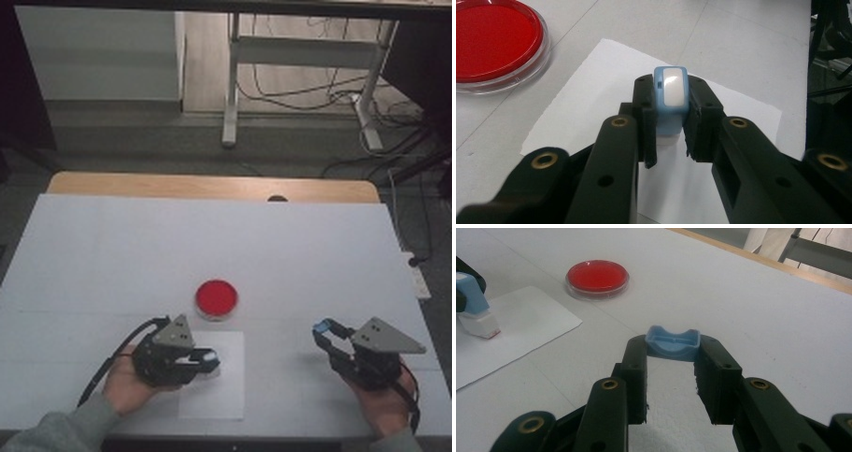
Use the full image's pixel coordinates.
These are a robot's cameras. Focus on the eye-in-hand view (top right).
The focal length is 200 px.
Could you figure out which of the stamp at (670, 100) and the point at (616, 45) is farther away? the point at (616, 45)
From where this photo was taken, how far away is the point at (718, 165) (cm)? around 8.3 cm
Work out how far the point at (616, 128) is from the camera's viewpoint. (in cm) around 7.5 cm
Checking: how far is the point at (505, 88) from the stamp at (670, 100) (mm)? around 111 mm
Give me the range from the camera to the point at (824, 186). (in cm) around 5.6 cm
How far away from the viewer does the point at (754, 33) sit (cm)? around 19.3 cm
